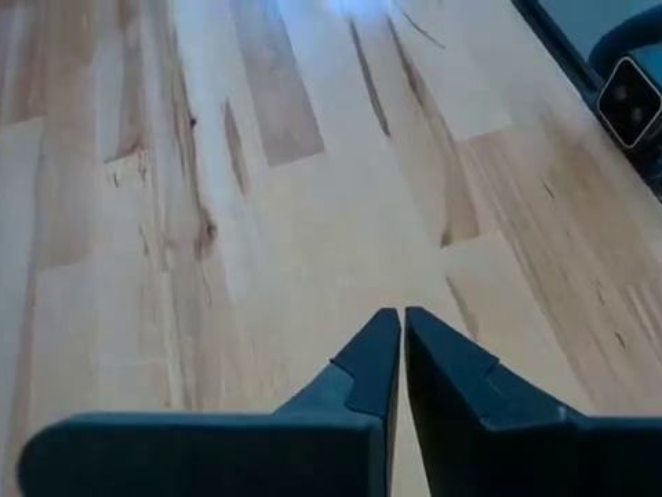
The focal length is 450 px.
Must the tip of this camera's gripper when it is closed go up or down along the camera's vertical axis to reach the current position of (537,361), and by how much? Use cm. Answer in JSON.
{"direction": "down", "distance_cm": 4.0}

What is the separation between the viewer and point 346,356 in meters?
0.077

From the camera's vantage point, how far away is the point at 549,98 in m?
0.304

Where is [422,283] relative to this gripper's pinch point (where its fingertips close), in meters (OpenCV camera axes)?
(0.037, 0.001, 0.153)

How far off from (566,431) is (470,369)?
0.034 metres

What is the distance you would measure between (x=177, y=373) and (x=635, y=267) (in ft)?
0.888

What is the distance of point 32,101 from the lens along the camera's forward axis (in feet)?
1.354

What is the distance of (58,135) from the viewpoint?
0.384 m

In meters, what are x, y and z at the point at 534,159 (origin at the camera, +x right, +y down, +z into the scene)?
(0.134, -0.058, 0.285)

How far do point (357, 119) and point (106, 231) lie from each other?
19.7cm

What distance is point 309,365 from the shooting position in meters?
0.253

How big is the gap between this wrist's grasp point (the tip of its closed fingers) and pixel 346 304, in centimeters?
15.8

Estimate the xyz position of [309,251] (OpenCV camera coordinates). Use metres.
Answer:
(-0.013, 0.002, 0.287)

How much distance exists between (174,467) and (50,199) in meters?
0.378

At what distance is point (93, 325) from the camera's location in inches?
11.54

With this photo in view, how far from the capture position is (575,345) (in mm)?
228

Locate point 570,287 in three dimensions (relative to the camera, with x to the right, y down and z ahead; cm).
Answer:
(13.5, 2.2, 24.2)

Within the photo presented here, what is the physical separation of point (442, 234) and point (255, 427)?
251 millimetres

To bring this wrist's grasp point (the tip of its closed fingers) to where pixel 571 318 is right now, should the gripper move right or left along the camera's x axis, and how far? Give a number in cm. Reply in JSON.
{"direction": "right", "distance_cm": 11.4}

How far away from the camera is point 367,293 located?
265mm

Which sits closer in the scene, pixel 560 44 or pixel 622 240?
pixel 622 240

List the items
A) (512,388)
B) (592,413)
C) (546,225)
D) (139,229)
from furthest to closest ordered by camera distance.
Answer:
(139,229)
(546,225)
(592,413)
(512,388)

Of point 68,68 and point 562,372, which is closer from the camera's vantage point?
point 562,372

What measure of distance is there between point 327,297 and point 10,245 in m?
0.244

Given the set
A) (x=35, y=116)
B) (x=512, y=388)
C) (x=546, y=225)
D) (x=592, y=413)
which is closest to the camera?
(x=512, y=388)

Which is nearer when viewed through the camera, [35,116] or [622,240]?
[622,240]

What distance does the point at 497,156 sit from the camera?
0.291 m
